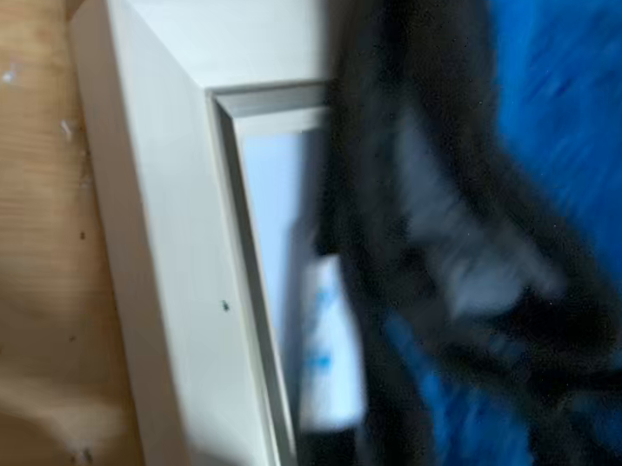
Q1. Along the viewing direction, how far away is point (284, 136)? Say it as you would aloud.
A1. ten centimetres

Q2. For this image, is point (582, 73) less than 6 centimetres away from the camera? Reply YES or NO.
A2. NO

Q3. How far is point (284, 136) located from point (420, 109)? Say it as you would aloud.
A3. two centimetres

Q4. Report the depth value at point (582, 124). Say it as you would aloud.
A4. ten centimetres

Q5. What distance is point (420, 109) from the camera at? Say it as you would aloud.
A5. ten centimetres

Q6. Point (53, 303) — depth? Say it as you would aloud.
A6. ten centimetres

